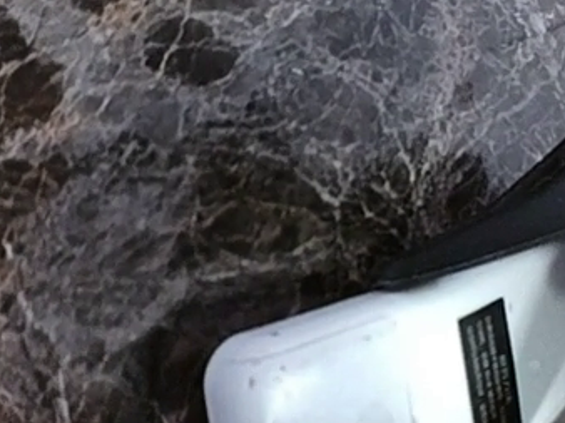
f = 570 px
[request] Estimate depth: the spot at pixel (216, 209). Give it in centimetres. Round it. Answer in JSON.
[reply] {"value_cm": 11}
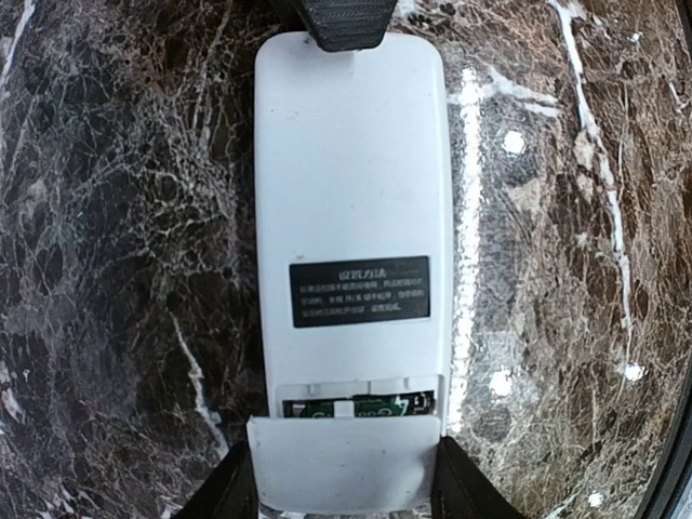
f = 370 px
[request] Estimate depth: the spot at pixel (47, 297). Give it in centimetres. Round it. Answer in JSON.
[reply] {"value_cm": 11}
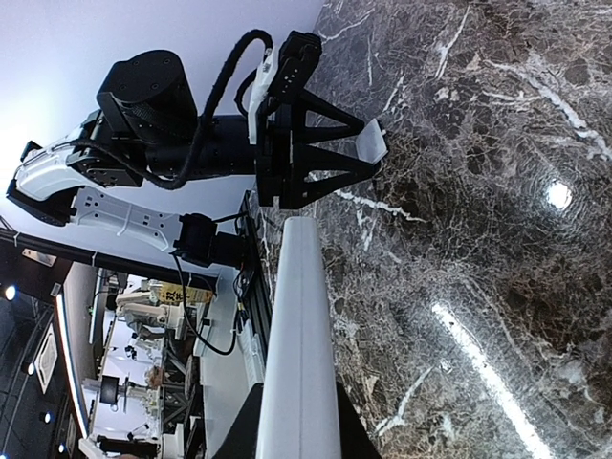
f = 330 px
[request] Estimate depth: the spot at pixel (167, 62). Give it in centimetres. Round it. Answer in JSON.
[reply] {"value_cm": 21}
